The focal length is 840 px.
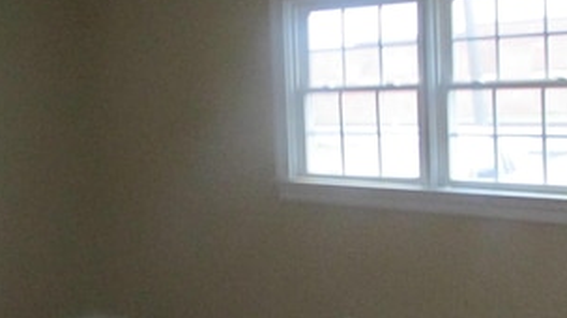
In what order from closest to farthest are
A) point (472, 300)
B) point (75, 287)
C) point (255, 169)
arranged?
point (472, 300) < point (255, 169) < point (75, 287)

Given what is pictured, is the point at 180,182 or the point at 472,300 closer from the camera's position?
the point at 472,300

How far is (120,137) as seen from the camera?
5449mm

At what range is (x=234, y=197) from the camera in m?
4.84

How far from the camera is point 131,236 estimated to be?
17.9 ft

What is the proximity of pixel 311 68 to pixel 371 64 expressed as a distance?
40 cm

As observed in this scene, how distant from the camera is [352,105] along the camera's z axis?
4.31m

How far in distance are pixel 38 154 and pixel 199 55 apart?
133 centimetres

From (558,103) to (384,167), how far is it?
0.96m

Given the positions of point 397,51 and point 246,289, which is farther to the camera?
point 246,289

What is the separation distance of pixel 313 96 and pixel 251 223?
2.73ft

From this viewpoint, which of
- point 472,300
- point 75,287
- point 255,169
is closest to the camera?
point 472,300

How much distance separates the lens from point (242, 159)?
478 cm

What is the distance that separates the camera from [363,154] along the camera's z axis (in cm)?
431

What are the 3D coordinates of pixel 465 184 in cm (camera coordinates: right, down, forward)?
(84, 12, 390)

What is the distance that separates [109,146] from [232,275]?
1324 mm

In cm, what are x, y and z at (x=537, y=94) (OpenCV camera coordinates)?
(109, -28, 362)

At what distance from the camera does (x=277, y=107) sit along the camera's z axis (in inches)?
179

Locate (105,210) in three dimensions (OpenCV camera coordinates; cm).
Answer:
(-120, 35, 562)

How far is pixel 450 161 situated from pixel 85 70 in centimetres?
274

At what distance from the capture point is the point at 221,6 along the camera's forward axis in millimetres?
4750

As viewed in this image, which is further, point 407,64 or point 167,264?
point 167,264

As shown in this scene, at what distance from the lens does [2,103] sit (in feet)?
17.0
